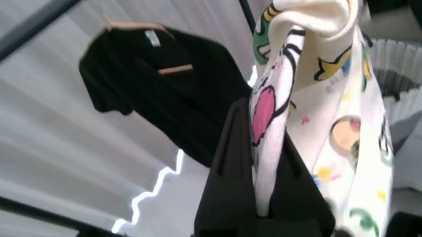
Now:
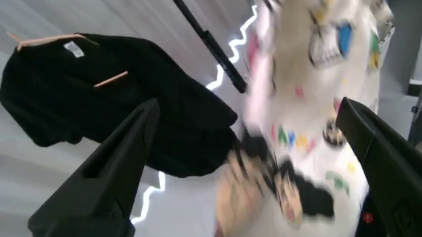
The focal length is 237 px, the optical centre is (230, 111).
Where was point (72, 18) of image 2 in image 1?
[136, 2]
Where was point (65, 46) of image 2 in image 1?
[147, 34]
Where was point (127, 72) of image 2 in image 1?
[192, 66]
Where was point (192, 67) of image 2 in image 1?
hidden
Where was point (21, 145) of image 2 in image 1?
[70, 108]
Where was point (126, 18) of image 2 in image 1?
[182, 10]
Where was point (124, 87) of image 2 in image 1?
[183, 77]
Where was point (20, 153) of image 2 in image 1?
[68, 116]
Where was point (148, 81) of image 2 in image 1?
[206, 76]
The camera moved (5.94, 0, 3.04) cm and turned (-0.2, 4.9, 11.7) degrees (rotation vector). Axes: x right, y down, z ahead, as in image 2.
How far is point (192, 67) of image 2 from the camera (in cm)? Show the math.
Match in image 1: hidden, so can't triangulate
Estimated depth ~ 162.5 cm
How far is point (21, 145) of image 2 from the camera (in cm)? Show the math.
Match in image 1: (70, 108)
Lens distortion: too large to triangulate
Estimated depth ~ 90.8 cm
